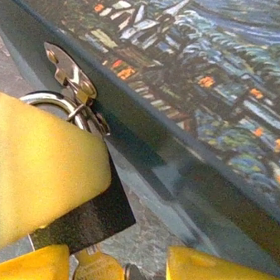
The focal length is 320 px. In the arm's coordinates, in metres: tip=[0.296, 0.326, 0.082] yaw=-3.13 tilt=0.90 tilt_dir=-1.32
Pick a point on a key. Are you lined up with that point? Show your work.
Key: pixel (96, 279)
Where the gripper would land if lowered vertically: (133, 263)
Gap right in the picture ≈ -0.010 m
Gap up in the picture ≈ -0.005 m
Picture right, in the arm's axes = (cos(yaw), sin(yaw)) = (cos(-3.13), sin(-3.13)) = (-1.000, -0.012)
Picture up, in the arm's axes = (-sin(yaw), cos(yaw)) = (0.012, -1.000)
Move = gap right · picture right + gap up · picture up = -0.010 · (-1.000, -0.012) + (-0.005) · (0.012, -1.000) = (0.010, 0.005) m
Target = tip + move = (0.296, 0.326) + (0.010, 0.005) = (0.306, 0.331) m
Length of the move = √(0.010² + 0.005²) = 0.011 m
Lined up (within 0.02 m)? 0.011 < 0.02, so yes
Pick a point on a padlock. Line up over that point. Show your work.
Padlock: pixel (90, 224)
Where the gripper would land if lowered vertically: (133, 263)
Gap right in the picture ≈ -0.008 m
Gap up in the picture ≈ 0.010 m
Picture right, in the arm's axes = (cos(yaw), sin(yaw)) = (cos(-3.13), sin(-3.13)) = (-1.000, -0.012)
Picture up, in the arm's axes = (-sin(yaw), cos(yaw)) = (0.012, -1.000)
Move = gap right · picture right + gap up · picture up = -0.008 · (-1.000, -0.012) + 0.010 · (0.012, -1.000) = (0.008, -0.010) m
Target = tip + move = (0.296, 0.326) + (0.008, -0.010) = (0.304, 0.316) m
Length of the move = √(0.008² + (-0.010)²) = 0.013 m
Lined up before the move (within 0.02 m)? 0.013 < 0.02, so yes
